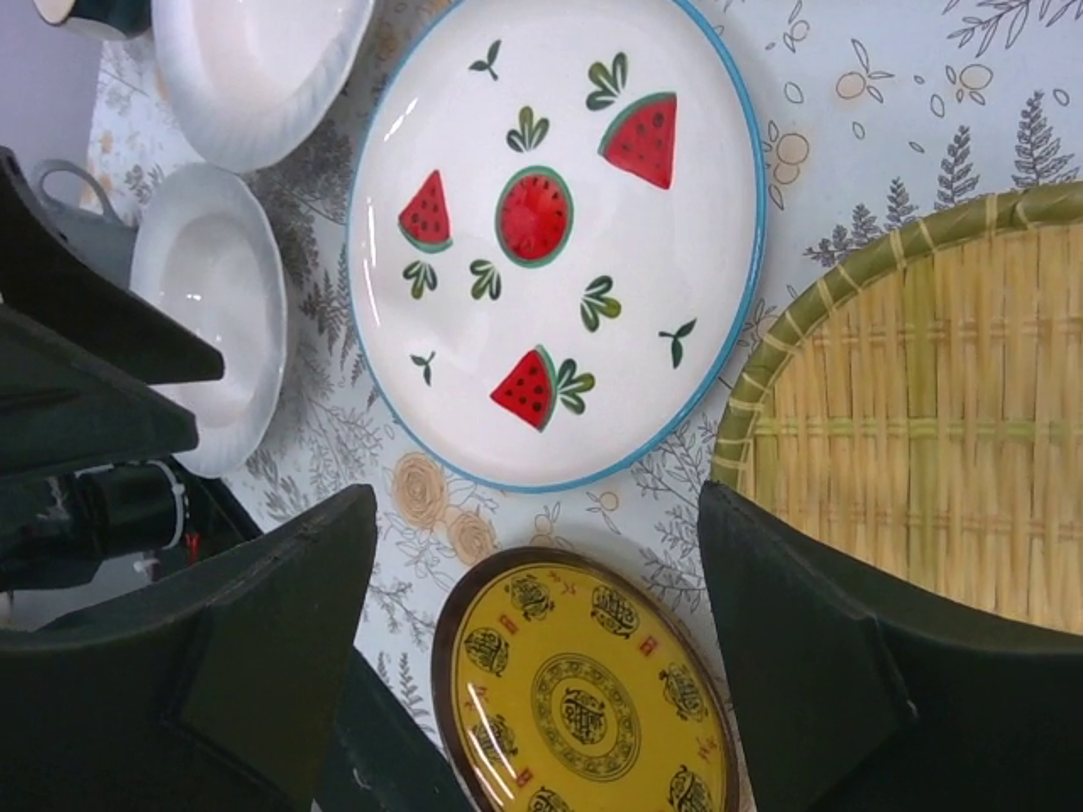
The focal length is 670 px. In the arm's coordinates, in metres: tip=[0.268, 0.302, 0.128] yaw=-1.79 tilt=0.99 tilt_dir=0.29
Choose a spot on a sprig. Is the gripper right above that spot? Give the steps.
Sprig: pixel (611, 76)
Going straight down, the gripper lands at: (702, 459)
Error right in the picture ≈ -0.042 m
Error up in the picture ≈ 0.140 m
Picture right, in the arm's axes = (cos(yaw), sin(yaw)) = (cos(-1.79), sin(-1.79)) = (-0.217, -0.976)
Picture up, in the arm's axes = (-sin(yaw), cos(yaw)) = (0.976, -0.217)
Move = error right × picture right + error up × picture up = -0.042 × (-0.217, -0.976) + 0.140 × (0.976, -0.217) = (0.146, 0.011) m
New position = tip + move = (0.268, 0.302) + (0.146, 0.011) = (0.414, 0.313) m
Length of the move = √(0.146² + 0.011²) = 0.146 m
Lined up (within 0.02 m)? 0.146 ≥ 0.02, so no
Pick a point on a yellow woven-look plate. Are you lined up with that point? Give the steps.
Yellow woven-look plate: pixel (904, 418)
Going straight down, the gripper lands at: (702, 459)
Error right in the picture ≈ 0.058 m
Error up in the picture ≈ 0.015 m
Picture right, in the arm's axes = (cos(yaw), sin(yaw)) = (cos(-1.79), sin(-1.79)) = (-0.217, -0.976)
Picture up, in the arm's axes = (-sin(yaw), cos(yaw)) = (0.976, -0.217)
Move = error right × picture right + error up × picture up = 0.058 × (-0.217, -0.976) + 0.015 × (0.976, -0.217) = (0.002, -0.060) m
New position = tip + move = (0.268, 0.302) + (0.002, -0.060) = (0.270, 0.242) m
Length of the move = √(0.002² + (-0.060)²) = 0.060 m
Lined up (within 0.02 m)? 0.060 ≥ 0.02, so no
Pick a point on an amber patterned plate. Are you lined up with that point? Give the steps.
Amber patterned plate: pixel (577, 702)
Going straight down, the gripper lands at: (702, 459)
Error right in the picture ≈ -0.064 m
Error up in the picture ≈ -0.112 m
Picture right, in the arm's axes = (cos(yaw), sin(yaw)) = (cos(-1.79), sin(-1.79)) = (-0.217, -0.976)
Picture up, in the arm's axes = (-sin(yaw), cos(yaw)) = (0.976, -0.217)
Move = error right × picture right + error up × picture up = -0.064 × (-0.217, -0.976) + (-0.112) × (0.976, -0.217) = (-0.095, 0.087) m
New position = tip + move = (0.268, 0.302) + (-0.095, 0.087) = (0.173, 0.389) m
Length of the move = √((-0.095)² + 0.087²) = 0.129 m
Lined up (within 0.02 m)? 0.129 ≥ 0.02, so no
